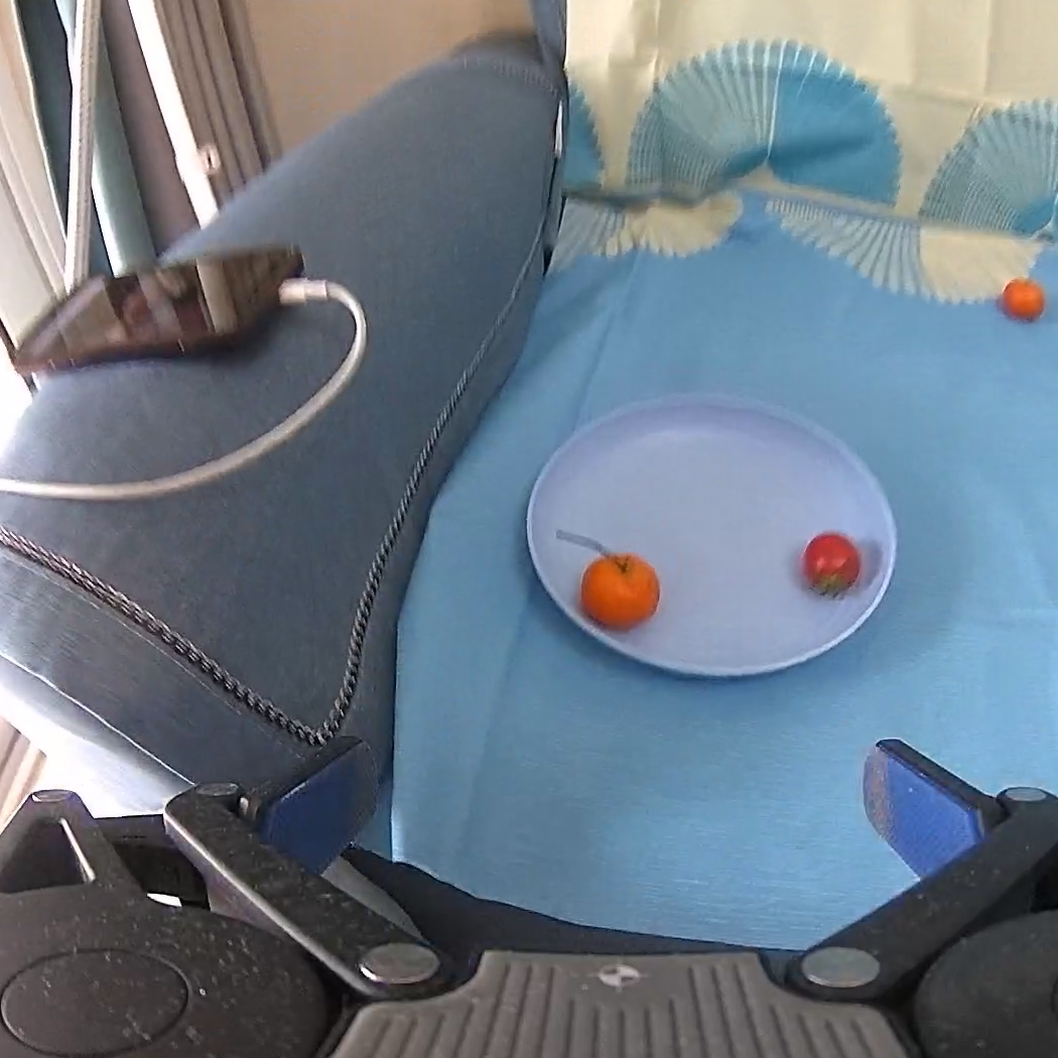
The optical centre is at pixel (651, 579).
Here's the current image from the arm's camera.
Q: Determine the vector, in mm, from the camera's origin to the phone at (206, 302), with components along x right, y down, z forward.
A: -193, -121, 291
